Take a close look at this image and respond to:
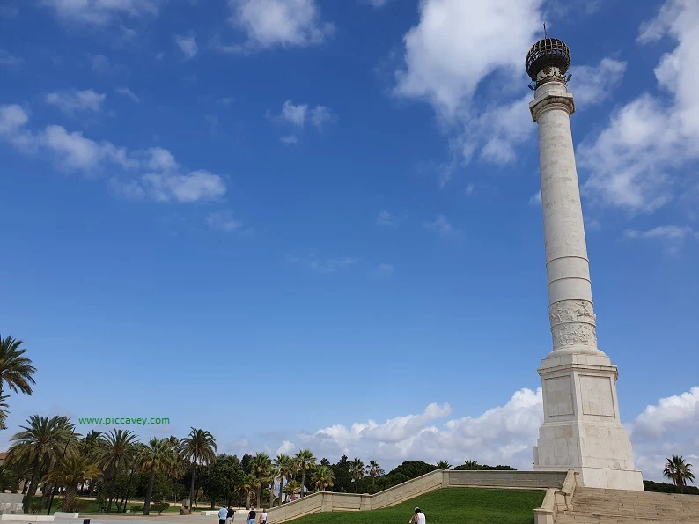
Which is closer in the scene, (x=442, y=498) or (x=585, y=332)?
(x=442, y=498)

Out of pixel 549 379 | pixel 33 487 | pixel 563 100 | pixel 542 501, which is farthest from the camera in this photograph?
pixel 33 487

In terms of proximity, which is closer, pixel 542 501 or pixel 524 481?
pixel 542 501

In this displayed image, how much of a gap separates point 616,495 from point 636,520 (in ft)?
15.2

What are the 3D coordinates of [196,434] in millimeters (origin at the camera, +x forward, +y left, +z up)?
(67312, 19074, -21548)

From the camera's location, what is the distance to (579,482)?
86.0 ft

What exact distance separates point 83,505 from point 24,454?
1731 cm

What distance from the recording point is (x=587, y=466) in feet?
87.1

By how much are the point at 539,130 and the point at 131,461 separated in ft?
173

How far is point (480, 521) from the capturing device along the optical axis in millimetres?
19234

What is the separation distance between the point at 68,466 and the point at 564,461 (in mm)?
40997

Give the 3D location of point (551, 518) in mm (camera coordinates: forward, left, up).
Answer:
(18219, -6829, -8659)

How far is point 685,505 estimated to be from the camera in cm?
2183

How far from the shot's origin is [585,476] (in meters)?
26.3

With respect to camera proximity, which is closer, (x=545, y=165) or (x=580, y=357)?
(x=580, y=357)

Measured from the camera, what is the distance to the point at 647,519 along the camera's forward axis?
19312mm

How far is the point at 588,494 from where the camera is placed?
76.2 feet

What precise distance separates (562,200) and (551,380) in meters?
10.9

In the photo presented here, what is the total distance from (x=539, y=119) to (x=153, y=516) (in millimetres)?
48311

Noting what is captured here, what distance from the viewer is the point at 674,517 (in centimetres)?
2011

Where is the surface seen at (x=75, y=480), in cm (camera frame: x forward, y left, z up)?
(4703, 2393, -1905)

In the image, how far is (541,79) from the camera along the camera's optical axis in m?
36.6

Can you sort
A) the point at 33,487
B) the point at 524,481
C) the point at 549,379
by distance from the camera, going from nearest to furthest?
the point at 524,481 < the point at 549,379 < the point at 33,487
